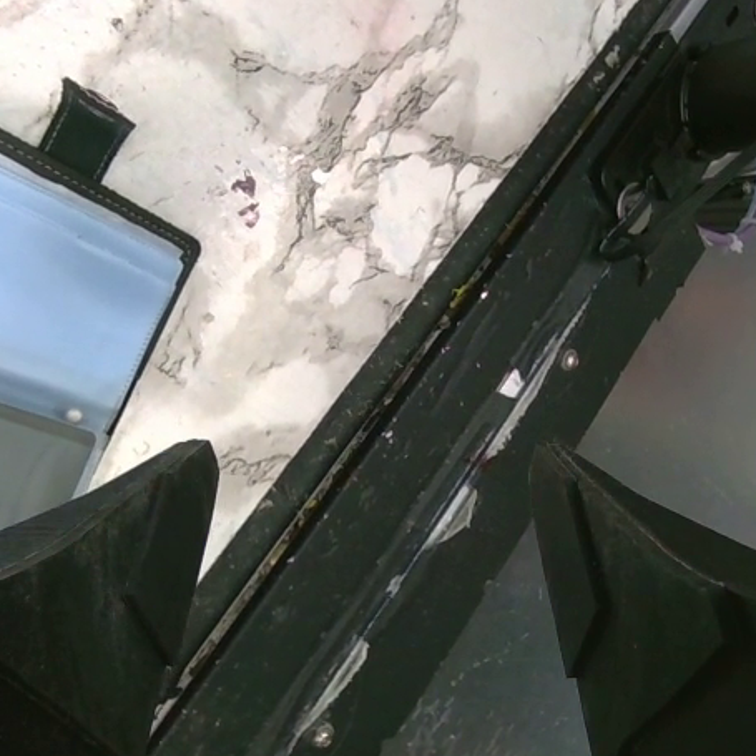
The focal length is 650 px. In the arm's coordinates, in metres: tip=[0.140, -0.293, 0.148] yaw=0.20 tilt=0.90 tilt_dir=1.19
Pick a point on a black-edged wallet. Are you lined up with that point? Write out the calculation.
Black-edged wallet: at (5, 270)
Spot straight below the gripper: (192, 380)
Gap right in the image ≈ -0.062 m
Gap up in the image ≈ 0.043 m
Image right, in the arm's axes = (cos(yaw), sin(yaw)) = (cos(0.20), sin(0.20)) = (0.980, 0.199)
Image up, in the arm's axes = (-sin(yaw), cos(yaw)) = (-0.199, 0.980)
Move = gap right × image right + gap up × image up = -0.062 × (0.980, 0.199) + 0.043 × (-0.199, 0.980) = (-0.069, 0.030) m
New position = tip + move = (0.140, -0.293) + (-0.069, 0.030) = (0.071, -0.263) m
Length of the move = √((-0.069)² + 0.030²) = 0.075 m
Lined up (within 0.02 m)? 0.075 ≥ 0.02, so no
